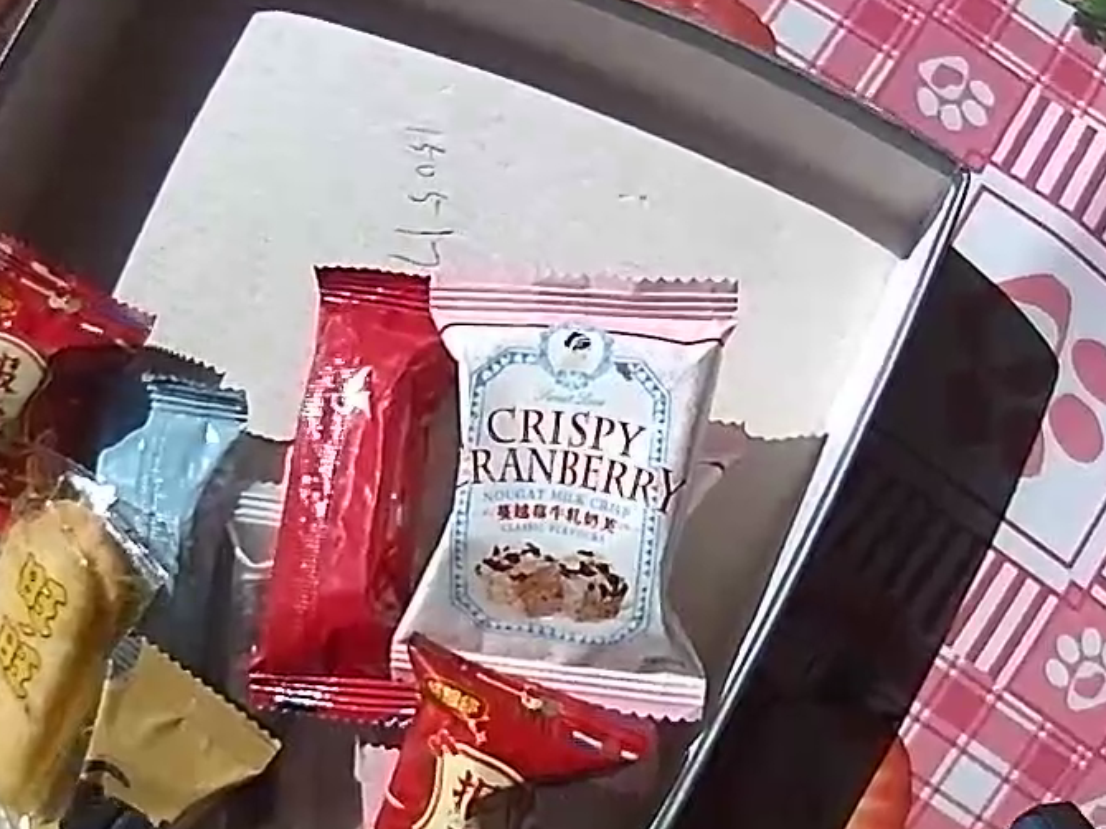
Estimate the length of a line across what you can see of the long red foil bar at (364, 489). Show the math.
Real size ≈ 10.2 cm
Edges: (325, 718), (401, 273)
Size in the image = √((401 - 325)² + (718 - 273)²) = 451 px
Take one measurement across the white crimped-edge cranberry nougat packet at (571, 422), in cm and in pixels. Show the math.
Real size ≈ 8.2 cm
Edges: (546, 684), (585, 276)
Size in the image = √((585 - 546)² + (684 - 276)²) = 410 px
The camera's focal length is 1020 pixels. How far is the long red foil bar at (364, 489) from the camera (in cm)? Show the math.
Depth = focal length · real size / size in the image = 1020 · 10.2 / 451 = 23.1 cm
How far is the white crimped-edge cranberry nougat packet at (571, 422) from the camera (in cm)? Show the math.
Depth = focal length · real size / size in the image = 1020 · 8.2 / 410 = 20.4 cm
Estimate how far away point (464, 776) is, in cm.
19.0
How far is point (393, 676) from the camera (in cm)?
20.9
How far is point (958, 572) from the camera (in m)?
0.232
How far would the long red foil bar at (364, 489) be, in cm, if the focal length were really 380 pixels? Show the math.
Depth = focal length · real size / size in the image = 380 · 10.2 / 451 = 8.6 cm
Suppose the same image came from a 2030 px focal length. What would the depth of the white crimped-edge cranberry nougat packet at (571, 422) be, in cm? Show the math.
Depth = focal length · real size / size in the image = 2030 · 8.2 / 410 = 40.6 cm
